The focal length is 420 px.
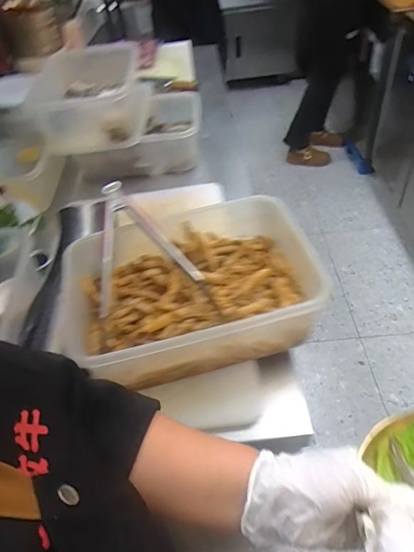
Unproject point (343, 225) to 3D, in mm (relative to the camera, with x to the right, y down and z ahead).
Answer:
(640, -235, 1945)

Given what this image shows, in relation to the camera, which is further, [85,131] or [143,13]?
[143,13]

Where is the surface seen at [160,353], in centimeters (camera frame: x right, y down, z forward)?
(-5.7, 9.6, 51.3)

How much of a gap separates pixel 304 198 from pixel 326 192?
0.445 feet

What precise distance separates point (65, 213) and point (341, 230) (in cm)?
140.3

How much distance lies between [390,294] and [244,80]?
5.737ft

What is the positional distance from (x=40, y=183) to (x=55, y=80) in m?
0.381

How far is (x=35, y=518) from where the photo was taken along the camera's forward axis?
21.3 cm

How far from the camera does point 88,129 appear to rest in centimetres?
87.0

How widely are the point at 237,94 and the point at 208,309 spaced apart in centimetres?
241.3

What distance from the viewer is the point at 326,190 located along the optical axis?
6.896 feet

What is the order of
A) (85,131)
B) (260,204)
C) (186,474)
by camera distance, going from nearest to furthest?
(186,474) < (260,204) < (85,131)

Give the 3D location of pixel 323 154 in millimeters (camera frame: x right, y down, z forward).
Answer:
(644, -676, 2304)

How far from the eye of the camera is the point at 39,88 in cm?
111.5

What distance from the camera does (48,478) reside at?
0.237 m

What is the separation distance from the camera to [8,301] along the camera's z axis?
704 millimetres

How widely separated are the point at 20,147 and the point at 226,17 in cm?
169.8

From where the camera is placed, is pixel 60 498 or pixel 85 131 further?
pixel 85 131

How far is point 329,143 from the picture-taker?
231.9 centimetres

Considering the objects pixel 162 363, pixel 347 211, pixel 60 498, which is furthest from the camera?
pixel 347 211

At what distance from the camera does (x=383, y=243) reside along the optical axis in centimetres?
184.4

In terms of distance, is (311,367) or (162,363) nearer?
(162,363)

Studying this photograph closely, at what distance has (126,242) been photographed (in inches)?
26.47
